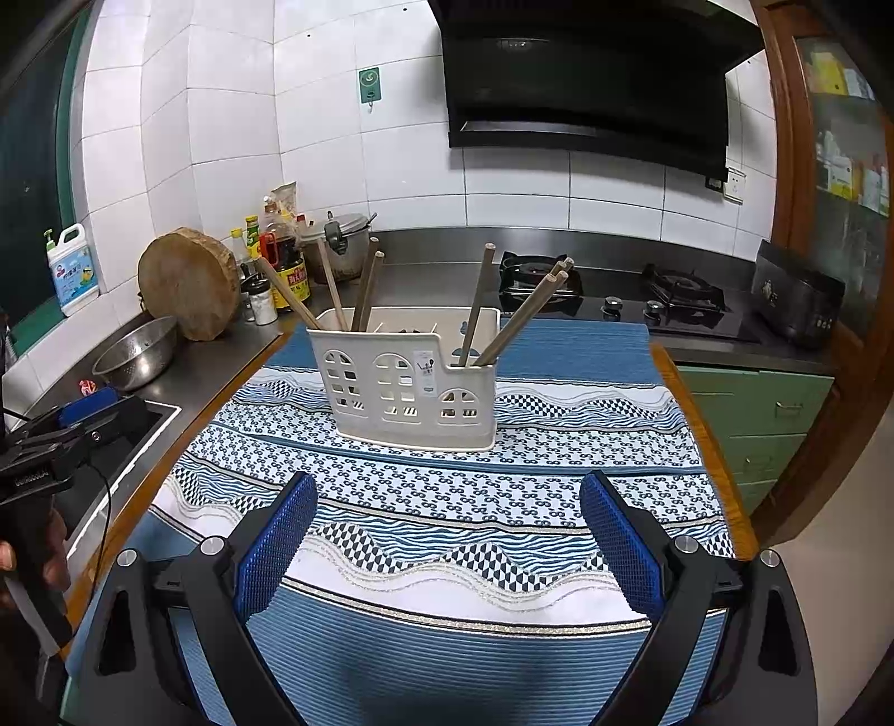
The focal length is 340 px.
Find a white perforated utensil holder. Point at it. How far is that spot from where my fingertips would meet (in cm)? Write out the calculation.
Where the fingertips would meet: at (448, 474), depth ≈ 12.9 cm
White perforated utensil holder: at (395, 384), depth ≈ 33.9 cm
Ahead = object depth - fingertip depth = 33.9 - 12.9 = 21.0 cm
Right of the fingertips ≈ -5.1 cm
Down from the fingertips ≈ -3.2 cm
Total distance = √(ahead² + right² + down²) = √(21.0² + (-5.1)² + (-3.2)²) = 21.8 cm
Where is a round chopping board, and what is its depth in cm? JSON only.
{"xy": [188, 273], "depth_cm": 63.1}
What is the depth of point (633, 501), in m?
0.294
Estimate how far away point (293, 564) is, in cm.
26.7
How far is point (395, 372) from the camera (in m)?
0.331
